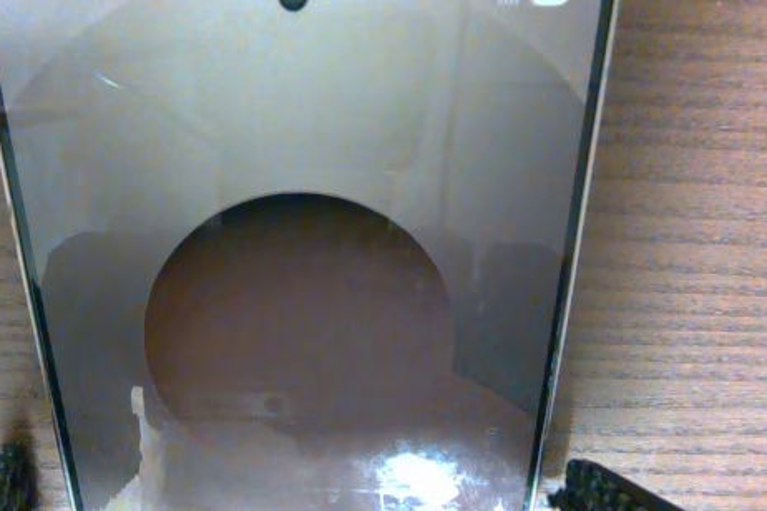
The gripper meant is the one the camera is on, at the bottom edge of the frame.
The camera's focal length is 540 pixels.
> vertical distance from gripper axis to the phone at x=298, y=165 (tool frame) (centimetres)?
5.6 up
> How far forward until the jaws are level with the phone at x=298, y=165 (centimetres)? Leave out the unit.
0.6
